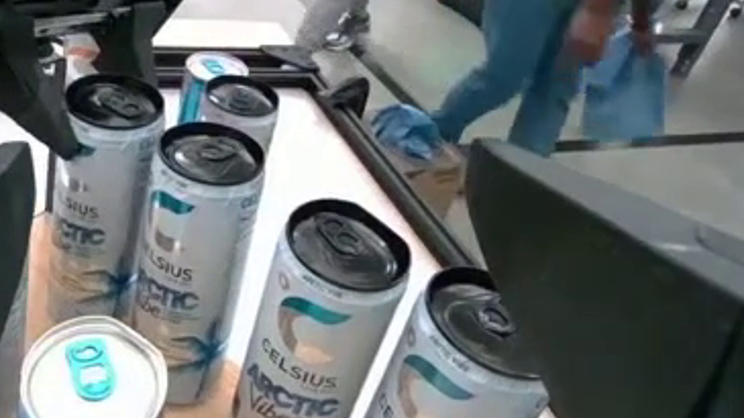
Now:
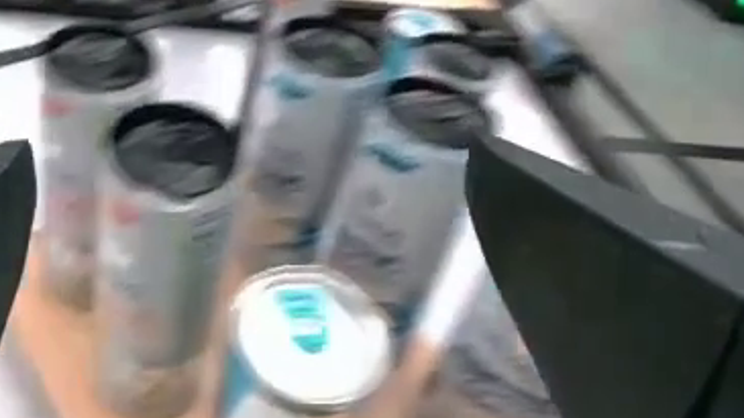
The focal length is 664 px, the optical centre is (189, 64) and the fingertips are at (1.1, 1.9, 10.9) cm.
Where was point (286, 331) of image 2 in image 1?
[73, 383]
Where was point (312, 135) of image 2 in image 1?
[106, 189]
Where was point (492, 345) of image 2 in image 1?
[273, 362]
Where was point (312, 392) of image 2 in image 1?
out of view
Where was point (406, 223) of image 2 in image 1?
[193, 261]
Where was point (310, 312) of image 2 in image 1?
[95, 361]
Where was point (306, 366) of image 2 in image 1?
[91, 412]
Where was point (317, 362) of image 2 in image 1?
[101, 407]
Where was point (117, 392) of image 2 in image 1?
out of view
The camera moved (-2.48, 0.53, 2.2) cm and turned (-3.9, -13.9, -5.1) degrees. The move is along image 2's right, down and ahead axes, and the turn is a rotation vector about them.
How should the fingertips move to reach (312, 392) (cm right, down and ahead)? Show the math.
Same point in image 1: out of view, so can't triangulate
Depth ≈ 20.4 cm
Right of the camera = (x - centre x) · depth / focal length = (312 - 189) · 20.4 / 664 = 3.8 cm
Down from the camera = (y - centre y) · depth / focal length = (392 - 64) · 20.4 / 664 = 10.1 cm
Offset = (right, down, depth) - fingertips = (3.8, 10.1, 20.4) - (1.1, 1.9, 10.9) = (2.7, 8.2, 9.5) cm
If I closed now, would that point be between the fingertips? no
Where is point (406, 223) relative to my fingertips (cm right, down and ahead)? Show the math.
Same point in image 1: (193, 261)
Lens distortion: small
Without the rotation = (193, 261) rotated by (3.9, 13.9, 5.1) degrees = (340, 224)
Disparity in x = 340 - 406 = -66 px
Pixels from centre = 340 - 189 = 151 px
Depth = (focal length · move right - pixels from centre · move ahead) / disparity = (664 · (-2.48) - 151 · 2.2) / (-66) = (-1646.72 - 332.2) / (-66) = -1978.92 / (-66) = 30.0 cm
Right of the camera = (x - centre x) · depth / focal length = (406 - 189) · 30.0 / 664 = 9.8 cm
Down from the camera = (y - centre y) · depth / focal length = (223 - 64) · 30.0 / 664 = 7.2 cm
Offset = (right, down, depth) - fingertips = (9.8, 7.2, 30.0) - (1.1, 1.9, 10.9) = (8.7, 5.3, 19.1) cm
If I closed now, would that point be between the fingertips? no
